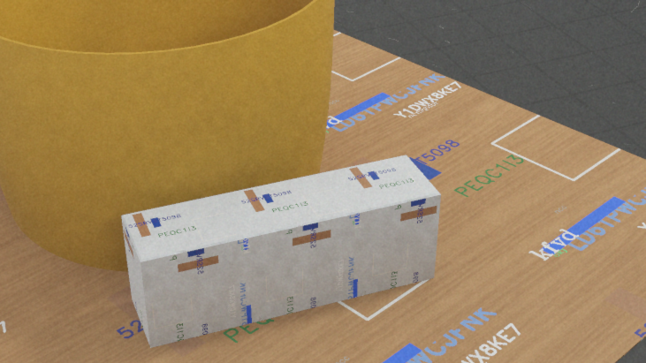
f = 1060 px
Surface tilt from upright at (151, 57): 1 deg
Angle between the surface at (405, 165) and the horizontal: 0 deg
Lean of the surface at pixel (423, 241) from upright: 0 deg
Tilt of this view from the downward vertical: 57 deg
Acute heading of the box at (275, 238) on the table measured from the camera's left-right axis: 22 deg
